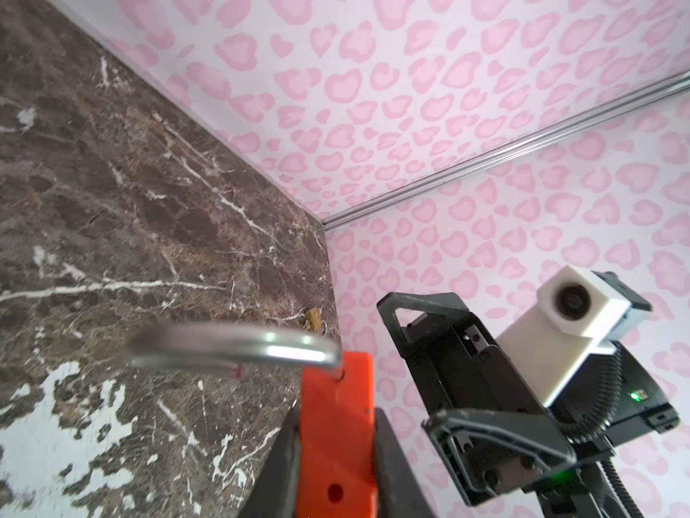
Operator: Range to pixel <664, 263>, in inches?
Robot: Approx. 25.5 in
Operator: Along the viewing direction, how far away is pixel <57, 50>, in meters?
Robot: Approx. 0.312 m
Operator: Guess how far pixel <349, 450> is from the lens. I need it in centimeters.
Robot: Approx. 7.7 cm
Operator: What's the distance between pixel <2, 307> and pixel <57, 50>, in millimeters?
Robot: Approx. 277 mm
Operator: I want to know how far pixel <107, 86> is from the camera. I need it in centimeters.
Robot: Approx. 35.6 cm
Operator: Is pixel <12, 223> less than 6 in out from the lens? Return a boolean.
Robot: False
